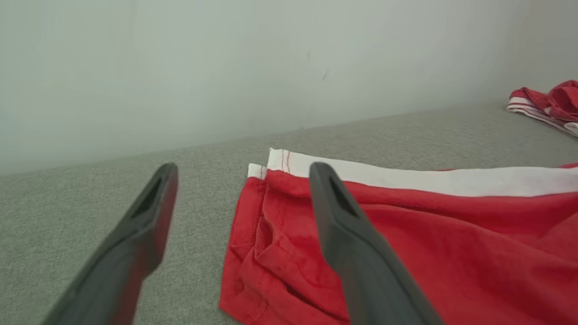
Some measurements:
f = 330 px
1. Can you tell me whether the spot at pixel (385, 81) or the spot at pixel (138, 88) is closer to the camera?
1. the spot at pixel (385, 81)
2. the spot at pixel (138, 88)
2. the spot at pixel (138, 88)
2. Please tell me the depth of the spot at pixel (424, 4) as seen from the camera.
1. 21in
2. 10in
1. 21in
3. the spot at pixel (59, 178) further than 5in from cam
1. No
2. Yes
2. Yes
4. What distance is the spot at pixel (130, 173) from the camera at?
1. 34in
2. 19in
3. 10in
3. 10in
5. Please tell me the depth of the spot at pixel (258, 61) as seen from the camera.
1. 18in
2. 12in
1. 18in
